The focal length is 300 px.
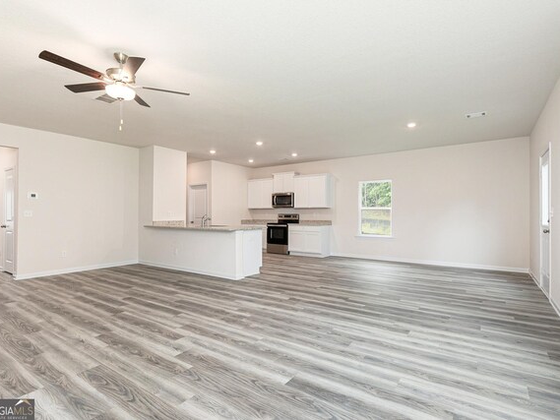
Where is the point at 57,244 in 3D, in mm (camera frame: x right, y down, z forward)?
(-4311, 667, 5884)

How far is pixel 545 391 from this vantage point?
193cm

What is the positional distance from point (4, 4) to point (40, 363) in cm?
272

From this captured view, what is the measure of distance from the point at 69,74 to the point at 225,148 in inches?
149

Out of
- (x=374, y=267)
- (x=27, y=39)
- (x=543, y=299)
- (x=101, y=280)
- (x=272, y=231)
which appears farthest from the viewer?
(x=272, y=231)

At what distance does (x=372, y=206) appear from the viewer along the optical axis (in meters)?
7.64

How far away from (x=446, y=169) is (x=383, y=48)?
15.6 ft

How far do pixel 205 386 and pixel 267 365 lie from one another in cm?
49

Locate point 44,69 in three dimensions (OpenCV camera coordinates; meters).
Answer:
(-2.48, -1.49, 3.20)

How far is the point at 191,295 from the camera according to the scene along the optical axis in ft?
14.2

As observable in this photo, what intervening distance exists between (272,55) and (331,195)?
220 inches

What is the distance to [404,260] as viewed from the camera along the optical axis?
7029 millimetres

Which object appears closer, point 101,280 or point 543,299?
point 543,299

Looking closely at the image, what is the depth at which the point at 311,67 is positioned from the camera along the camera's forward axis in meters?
3.10

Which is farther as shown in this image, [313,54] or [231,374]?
[313,54]

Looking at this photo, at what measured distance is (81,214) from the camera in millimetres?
6210

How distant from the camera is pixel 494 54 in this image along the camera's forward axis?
110 inches

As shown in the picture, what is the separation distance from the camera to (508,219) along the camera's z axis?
5910mm

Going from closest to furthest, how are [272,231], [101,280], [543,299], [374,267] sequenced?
[543,299] → [101,280] → [374,267] → [272,231]

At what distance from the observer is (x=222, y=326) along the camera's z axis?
3.14 metres

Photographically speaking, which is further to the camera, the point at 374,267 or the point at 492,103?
the point at 374,267

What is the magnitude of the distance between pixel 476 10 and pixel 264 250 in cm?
777

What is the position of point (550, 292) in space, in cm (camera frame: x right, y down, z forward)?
(354, 108, 382)
